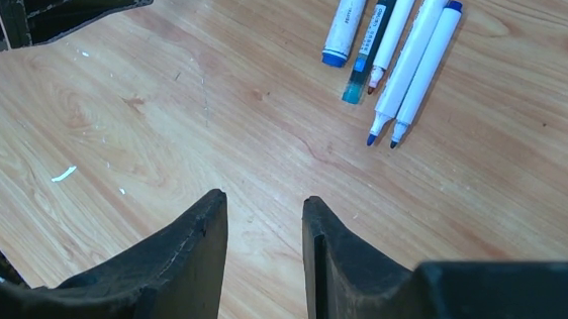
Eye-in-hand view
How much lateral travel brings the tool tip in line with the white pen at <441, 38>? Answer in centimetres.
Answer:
9.3 cm to the right
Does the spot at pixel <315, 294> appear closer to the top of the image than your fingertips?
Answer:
no
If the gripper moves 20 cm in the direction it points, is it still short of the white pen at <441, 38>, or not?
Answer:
no
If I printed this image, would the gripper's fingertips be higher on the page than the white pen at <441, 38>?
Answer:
no
